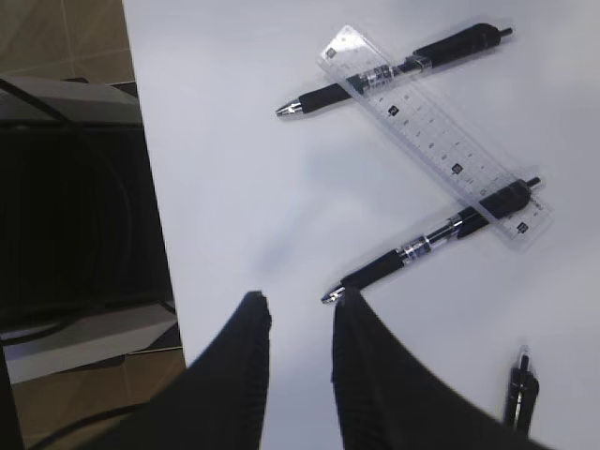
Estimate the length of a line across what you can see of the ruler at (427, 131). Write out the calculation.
Real size ≈ 17.1 cm
Edges: (332, 40), (536, 236)
Size in pixels = √((536 - 332)² + (236 - 40)²) = 283 px
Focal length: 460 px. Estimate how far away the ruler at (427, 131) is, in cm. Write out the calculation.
Depth = focal length × real size / size in pixels = 460 × 17.1 / 283 = 27.8 cm
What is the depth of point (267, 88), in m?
0.29
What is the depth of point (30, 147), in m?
0.51
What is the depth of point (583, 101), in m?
0.28
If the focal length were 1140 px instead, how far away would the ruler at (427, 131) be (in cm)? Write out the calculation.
Depth = focal length × real size / size in pixels = 1140 × 17.1 / 283 = 68.9 cm
